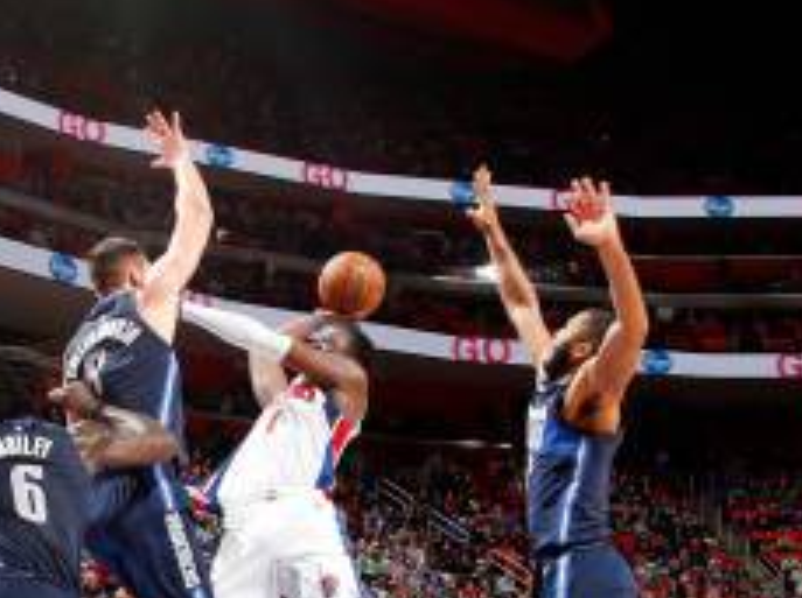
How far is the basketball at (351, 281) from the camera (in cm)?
625.0
